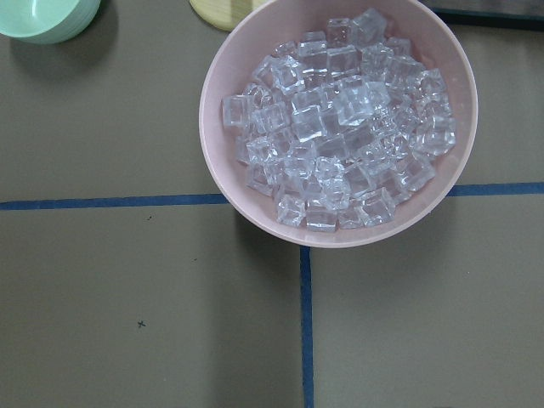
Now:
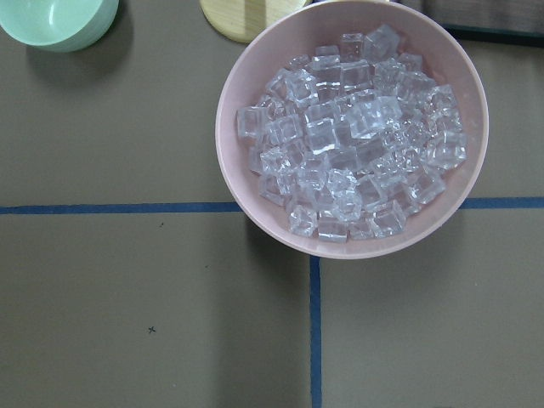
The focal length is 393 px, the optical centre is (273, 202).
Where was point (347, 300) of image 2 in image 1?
[338, 290]
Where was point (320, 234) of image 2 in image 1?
[308, 223]
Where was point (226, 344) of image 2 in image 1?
[217, 338]
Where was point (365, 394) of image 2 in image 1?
[358, 386]
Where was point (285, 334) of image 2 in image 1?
[276, 326]
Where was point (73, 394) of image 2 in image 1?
[64, 391]
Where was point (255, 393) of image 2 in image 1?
[246, 387]
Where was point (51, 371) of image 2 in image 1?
[42, 367]
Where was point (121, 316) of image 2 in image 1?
[111, 311]
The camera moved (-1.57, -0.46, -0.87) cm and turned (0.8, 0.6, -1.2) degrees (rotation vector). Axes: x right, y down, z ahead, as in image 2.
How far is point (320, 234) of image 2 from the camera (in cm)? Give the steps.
In image 1: (308, 223)
Lens distortion: small
Corrected for the turn = (308, 223) rotated by (-0.8, -0.6, 1.2) degrees = (303, 229)
Shift in x = 303 - 320 = -17 px
Pixels from centre = 303 - 273 = 30 px
Depth = (focal length * move right - pixels from centre * move ahead) / shift = (393 * (-1.57) - 30 * (-0.87)) / (-17) = (-617.01 - (-26.1)) / (-17) = -590.91 / (-17) = 34.8 cm
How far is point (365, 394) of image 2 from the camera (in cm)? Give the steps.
In image 1: (358, 386)
Lens distortion: small
Corrected for the turn = (358, 386) rotated by (-0.8, -0.6, 1.2) degrees = (350, 394)
Shift in x = 350 - 365 = -15 px
Pixels from centre = 350 - 273 = 77 px
Depth = (focal length * move right - pixels from centre * move ahead) / shift = (393 * (-1.57) - 77 * (-0.87)) / (-15) = (-617.01 - (-66.99)) / (-15) = -550.02 / (-15) = 36.7 cm
